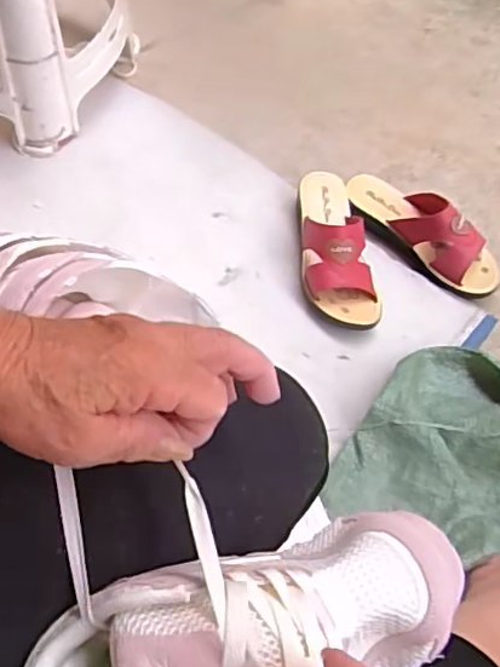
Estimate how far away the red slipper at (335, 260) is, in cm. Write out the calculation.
Edges: (315, 172), (348, 327)
Real size parallel to the image plane ≈ 19.8 cm
Size in pixels = √((348 - 315)² + (327 - 172)²) = 158 px
Focal length ≈ 670 px
Distance = focal length × real size / size in pixels = 670 × 19.8 / 158 = 84.0 cm
